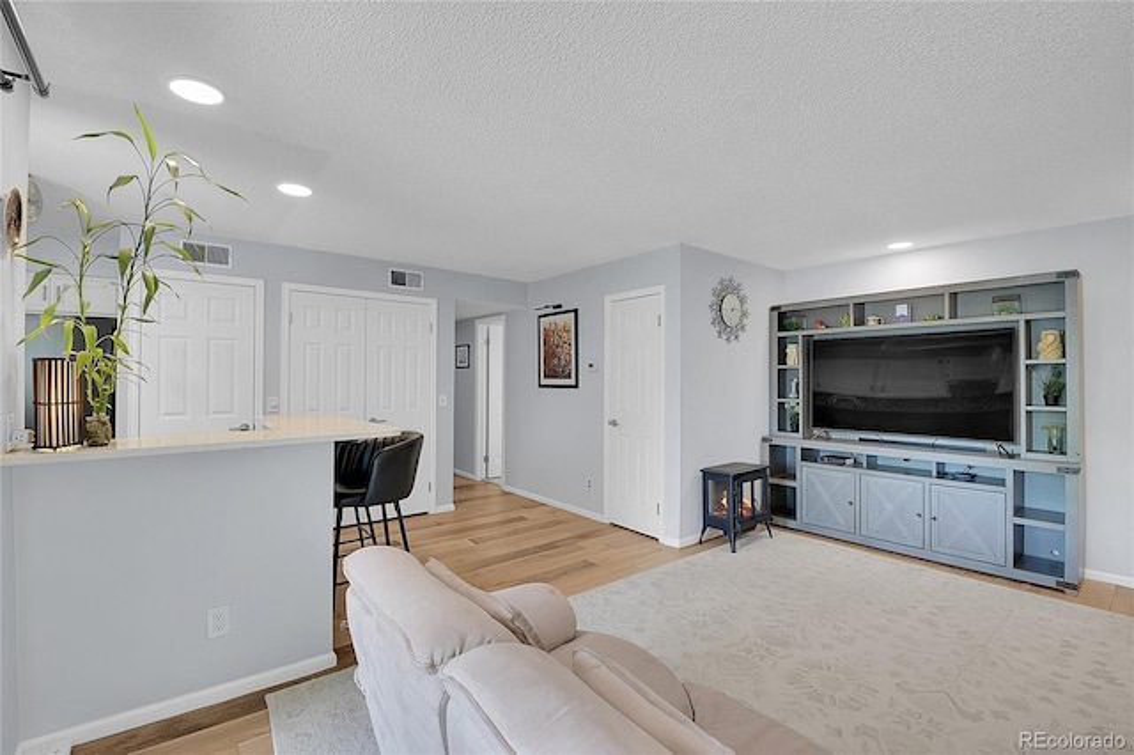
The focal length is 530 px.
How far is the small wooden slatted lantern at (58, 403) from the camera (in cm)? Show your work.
Edge pixels: (57, 357), (58, 449)
Real size: about 31.2 cm
Size in the image = sqrt((58 - 57)^2 + (449 - 357)^2) = 92 px
Distance = focal length * real size / size in the image = 530 * 31.2 / 92 = 179.7 cm
